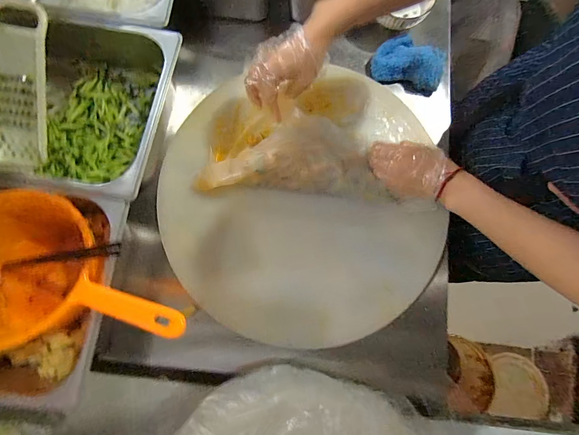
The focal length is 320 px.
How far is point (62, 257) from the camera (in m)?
0.404
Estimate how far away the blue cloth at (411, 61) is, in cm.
56.0
